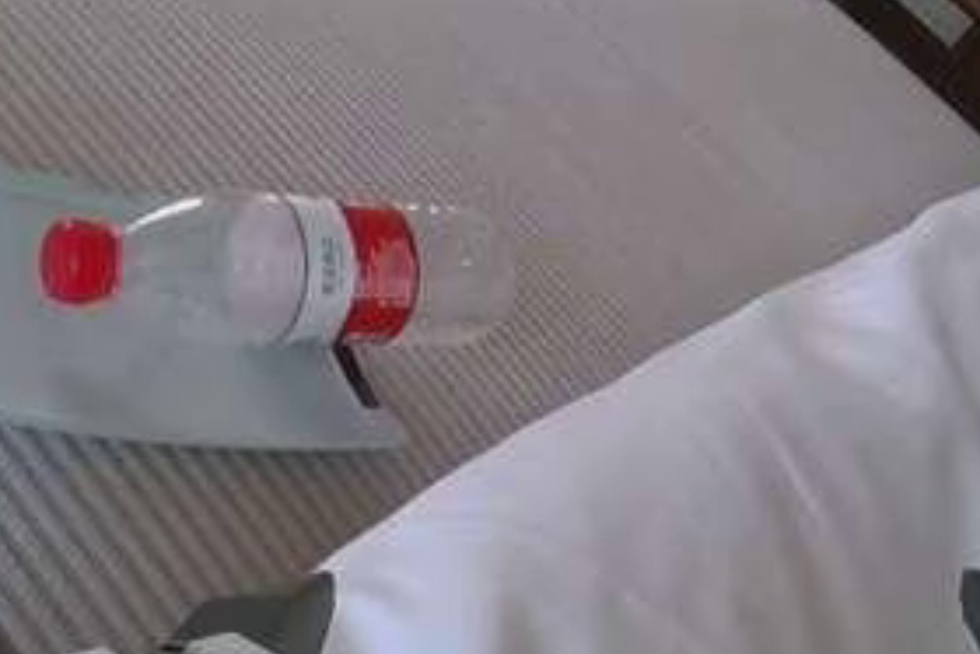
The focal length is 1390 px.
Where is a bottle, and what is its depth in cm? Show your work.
Pixel: (246, 267)
Edges: (276, 197), (276, 340)
Span in the image = 340 - 197 = 143 px
Actual span ~ 5.8 cm
Depth = focal length * actual span / span in the image = 1390 * 5.8 / 143 = 56.4 cm
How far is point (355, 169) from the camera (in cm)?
75.2
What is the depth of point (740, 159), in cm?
109.0
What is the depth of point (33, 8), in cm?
69.0
